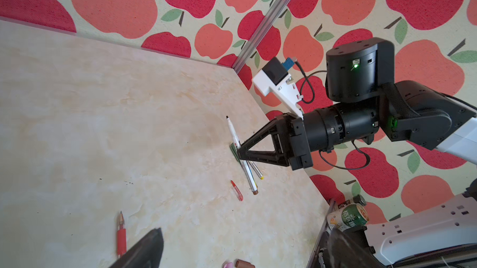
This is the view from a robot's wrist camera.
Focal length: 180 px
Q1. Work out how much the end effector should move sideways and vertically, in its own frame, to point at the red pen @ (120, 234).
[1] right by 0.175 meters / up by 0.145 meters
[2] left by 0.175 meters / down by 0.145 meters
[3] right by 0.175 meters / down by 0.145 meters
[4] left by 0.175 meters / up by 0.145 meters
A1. 2

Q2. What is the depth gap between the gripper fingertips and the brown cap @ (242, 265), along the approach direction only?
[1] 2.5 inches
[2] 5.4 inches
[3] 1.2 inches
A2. 2

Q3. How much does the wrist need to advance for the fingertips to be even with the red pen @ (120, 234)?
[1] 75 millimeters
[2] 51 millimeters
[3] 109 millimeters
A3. 3

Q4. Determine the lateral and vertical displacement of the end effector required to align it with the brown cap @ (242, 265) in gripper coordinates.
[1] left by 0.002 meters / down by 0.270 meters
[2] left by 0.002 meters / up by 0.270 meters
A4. 1

